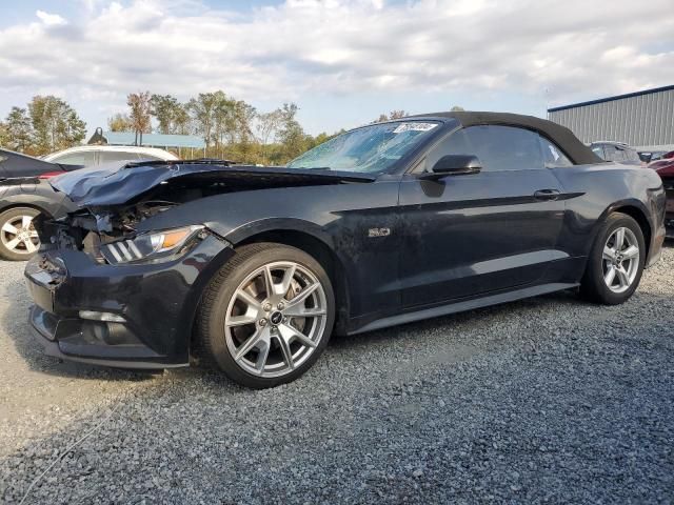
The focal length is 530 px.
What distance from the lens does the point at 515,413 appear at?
2.52 m

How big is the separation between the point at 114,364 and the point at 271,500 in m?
1.11

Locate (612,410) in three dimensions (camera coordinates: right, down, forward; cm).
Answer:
(131, 76, 254)

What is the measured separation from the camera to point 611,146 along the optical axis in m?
13.4

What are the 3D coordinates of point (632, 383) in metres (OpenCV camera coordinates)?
(1.58, 0.70, 2.85)

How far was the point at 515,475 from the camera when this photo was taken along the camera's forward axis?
2.04m

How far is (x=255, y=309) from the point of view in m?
2.79

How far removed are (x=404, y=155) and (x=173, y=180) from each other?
1.47m

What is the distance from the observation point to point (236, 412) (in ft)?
8.46

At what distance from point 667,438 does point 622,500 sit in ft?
1.89

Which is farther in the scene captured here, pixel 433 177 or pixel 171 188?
pixel 433 177

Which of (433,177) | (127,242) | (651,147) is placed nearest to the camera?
(127,242)

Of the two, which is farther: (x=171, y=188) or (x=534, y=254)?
(x=534, y=254)

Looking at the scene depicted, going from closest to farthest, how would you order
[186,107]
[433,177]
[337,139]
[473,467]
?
1. [473,467]
2. [433,177]
3. [337,139]
4. [186,107]

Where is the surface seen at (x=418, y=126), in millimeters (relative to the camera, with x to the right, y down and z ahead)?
(573, -884, 3740)

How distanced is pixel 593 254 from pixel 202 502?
11.3ft

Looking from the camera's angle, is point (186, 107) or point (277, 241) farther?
point (186, 107)

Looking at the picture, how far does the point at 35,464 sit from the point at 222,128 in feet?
127

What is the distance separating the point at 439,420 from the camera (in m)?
2.48

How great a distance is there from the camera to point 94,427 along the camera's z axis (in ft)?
7.98

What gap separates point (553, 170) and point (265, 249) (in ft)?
7.88

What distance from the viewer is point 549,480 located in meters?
2.00

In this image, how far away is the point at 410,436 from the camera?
2342 millimetres
